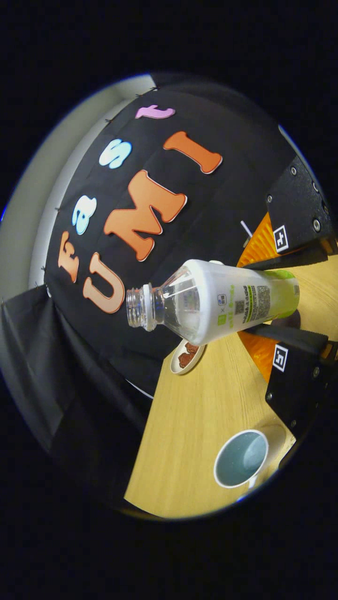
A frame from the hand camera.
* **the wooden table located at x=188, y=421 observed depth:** 0.297 meters
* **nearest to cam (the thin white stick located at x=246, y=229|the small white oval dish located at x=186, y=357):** The thin white stick
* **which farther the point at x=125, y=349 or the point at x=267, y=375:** The point at x=125, y=349
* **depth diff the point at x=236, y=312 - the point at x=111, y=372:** -0.798 meters
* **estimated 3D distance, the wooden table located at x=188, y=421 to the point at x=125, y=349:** 0.666 meters
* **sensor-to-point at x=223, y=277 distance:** 0.087 meters
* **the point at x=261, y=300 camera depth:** 0.095 meters
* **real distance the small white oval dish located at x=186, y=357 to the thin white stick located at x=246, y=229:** 0.488 meters
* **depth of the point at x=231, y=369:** 0.296 meters
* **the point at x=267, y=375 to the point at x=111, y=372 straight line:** 1.098 meters
